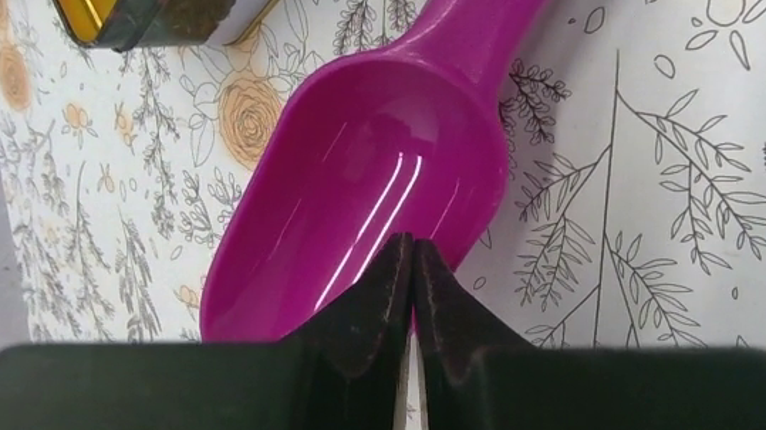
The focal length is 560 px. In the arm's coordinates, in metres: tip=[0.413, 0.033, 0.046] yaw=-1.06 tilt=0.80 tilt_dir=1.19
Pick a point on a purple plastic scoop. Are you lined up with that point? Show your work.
Purple plastic scoop: at (387, 146)
Where the gripper would land, going straight down: (468, 215)
Gap right in the image ≈ -0.009 m
Gap up in the image ≈ 0.027 m
Image right, in the arm's axes = (cos(yaw), sin(yaw)) = (cos(-1.06), sin(-1.06)) = (0.489, -0.872)
Image up, in the arm's axes = (-sin(yaw), cos(yaw)) = (0.872, 0.489)
Move = gap right × image right + gap up × image up = -0.009 × (0.489, -0.872) + 0.027 × (0.872, 0.489) = (0.019, 0.021) m
Goal = tip + move = (0.413, 0.033) + (0.019, 0.021) = (0.432, 0.054) m
Distance to move = √(0.019² + 0.021²) = 0.028 m
Lined up (within 0.02 m)? 0.028 ≥ 0.02, so no
